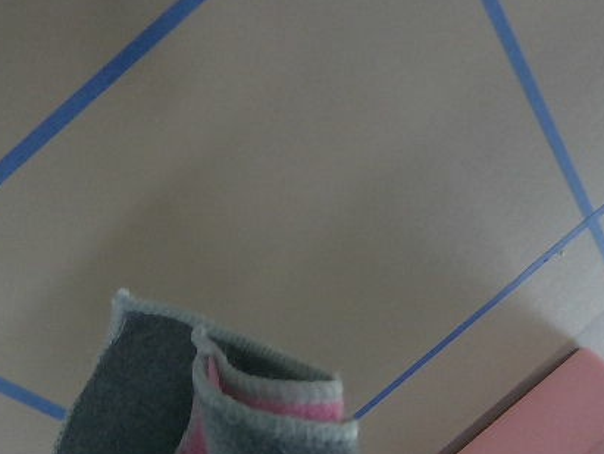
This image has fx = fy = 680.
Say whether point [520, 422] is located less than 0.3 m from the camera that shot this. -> no
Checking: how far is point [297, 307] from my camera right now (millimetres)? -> I'd estimate 514 mm.
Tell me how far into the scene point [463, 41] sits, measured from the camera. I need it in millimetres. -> Looks like 439 mm.
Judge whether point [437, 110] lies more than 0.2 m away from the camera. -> yes
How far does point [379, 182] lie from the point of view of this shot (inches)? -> It's roughly 18.8 in from the lens.
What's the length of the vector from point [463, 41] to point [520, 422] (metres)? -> Best guess: 0.429 m.
